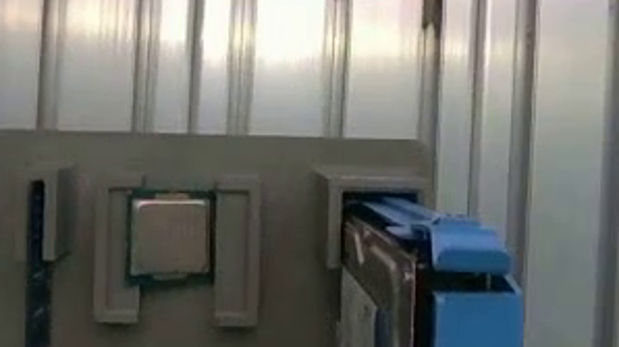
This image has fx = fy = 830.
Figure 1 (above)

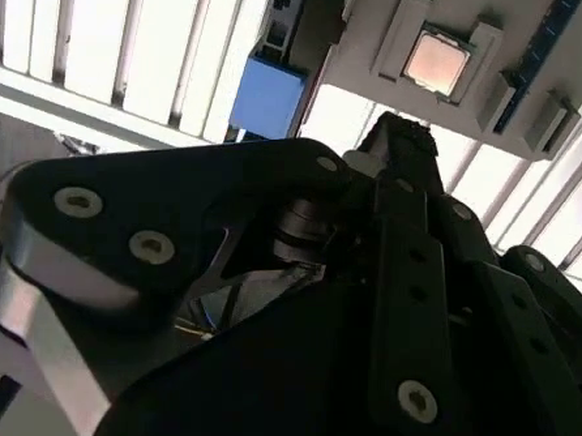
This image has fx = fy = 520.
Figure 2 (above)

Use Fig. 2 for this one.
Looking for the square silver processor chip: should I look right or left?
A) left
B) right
B) right
